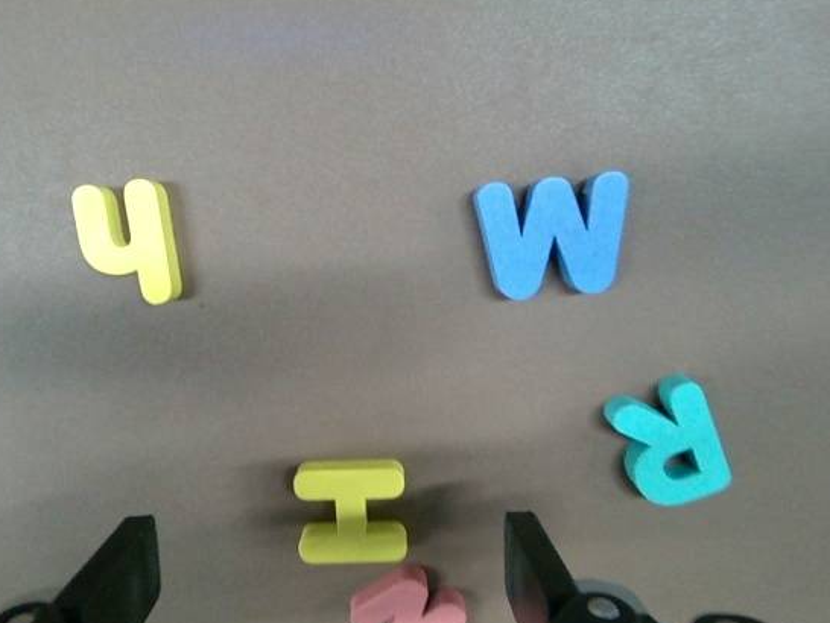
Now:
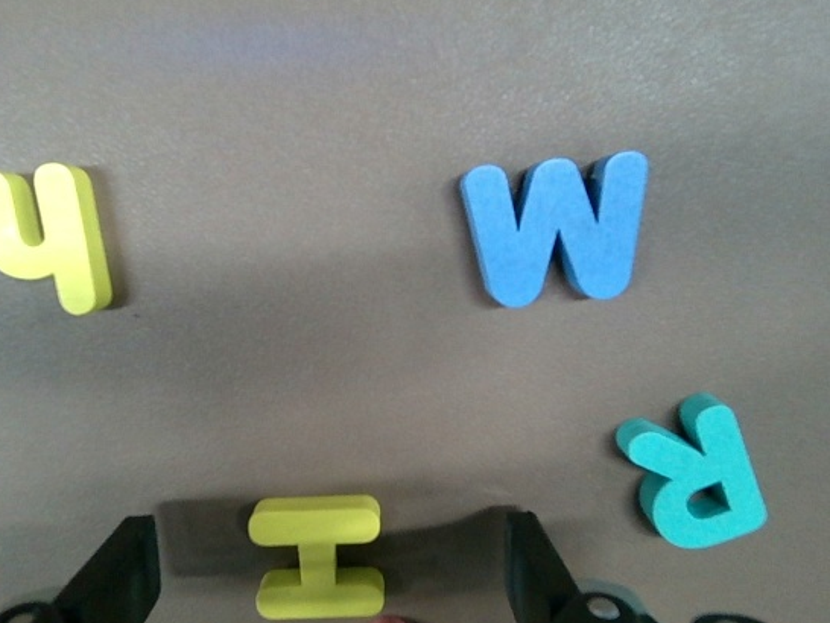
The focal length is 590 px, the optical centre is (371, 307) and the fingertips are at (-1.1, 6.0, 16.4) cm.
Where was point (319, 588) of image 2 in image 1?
[352, 537]
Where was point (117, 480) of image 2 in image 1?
[182, 445]
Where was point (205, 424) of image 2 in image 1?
[257, 398]
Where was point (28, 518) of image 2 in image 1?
[104, 477]
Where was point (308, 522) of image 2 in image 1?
[344, 480]
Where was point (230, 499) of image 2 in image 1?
[278, 460]
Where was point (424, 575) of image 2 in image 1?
[441, 528]
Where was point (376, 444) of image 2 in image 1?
[401, 415]
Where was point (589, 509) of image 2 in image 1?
[581, 472]
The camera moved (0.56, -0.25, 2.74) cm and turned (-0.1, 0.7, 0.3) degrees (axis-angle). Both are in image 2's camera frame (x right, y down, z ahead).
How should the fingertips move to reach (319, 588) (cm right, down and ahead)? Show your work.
Same point in image 1: (352, 537)
Lens distortion: small
With the camera's turn undone = (352, 537) rotated by (0.1, -0.7, -0.3) degrees = (346, 536)
Disparity in y = 536 - 588 = -52 px
Pixels from centre = 536 - 307 = 229 px
Depth = (focal length · move down - pixels from centre · move ahead) / disparity = (590 · (-0.25) - 229 · 2.74) / (-52) = (-147.5 - 627.46) / (-52) = -774.96 / (-52) = 14.9 cm
Right of the camera = (x - centre x) · depth / focal length = (319 - 371) · 14.9 / 590 = -1.3 cm
Down from the camera = (y - centre y) · depth / focal length = (588 - 307) · 14.9 / 590 = 7.1 cm
From the fingertips = (right, down, depth) - fingertips = (-1.3, 7.1, 14.9) - (-1.1, 6.0, 16.4) = (-0.2, 1.1, -1.5) cm
Between the fingers? yes
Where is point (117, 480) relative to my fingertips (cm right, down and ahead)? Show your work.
Same point in image 1: (182, 445)
Lens distortion: small
With the camera's turn undone = (182, 445) rotated by (0.1, -0.7, -0.3) degrees = (175, 445)
Disparity in x = 175 - 117 = 58 px
Pixels from centre = 175 - 371 = -196 px
Depth = (focal length · move right - pixels from centre · move ahead) / disparity = (590 · 0.56 - (-196) · 2.74) / 58 = (330.4 - (-537.04)) / 58 = 867.44 / 58 = 15.0 cm
Right of the camera = (x - centre x) · depth / focal length = (117 - 371) · 15.0 / 590 = -6.5 cm
Down from the camera = (y - centre y) · depth / focal length = (480 - 307) · 15.0 / 590 = 4.4 cm
From the fingertips = (right, down, depth) - fingertips = (-6.5, 4.4, 15.0) - (-1.1, 6.0, 16.4) = (-5.4, -1.6, -1.4) cm
Between the fingers? no
